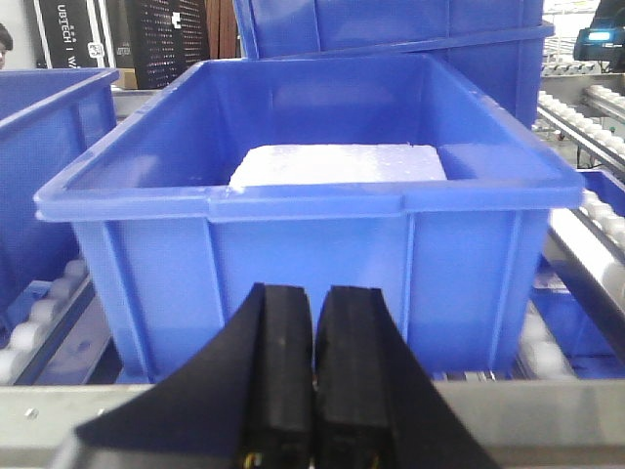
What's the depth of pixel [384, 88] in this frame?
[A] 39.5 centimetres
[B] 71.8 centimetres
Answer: B
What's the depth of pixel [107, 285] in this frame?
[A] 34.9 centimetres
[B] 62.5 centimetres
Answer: A
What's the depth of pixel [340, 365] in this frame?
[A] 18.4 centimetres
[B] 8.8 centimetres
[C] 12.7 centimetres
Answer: B
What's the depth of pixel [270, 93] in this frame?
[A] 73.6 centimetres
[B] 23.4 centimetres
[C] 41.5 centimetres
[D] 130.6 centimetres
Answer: A
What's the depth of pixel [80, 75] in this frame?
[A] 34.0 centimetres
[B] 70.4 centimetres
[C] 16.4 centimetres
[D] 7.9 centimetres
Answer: B
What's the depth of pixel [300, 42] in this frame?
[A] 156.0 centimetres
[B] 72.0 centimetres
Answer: B
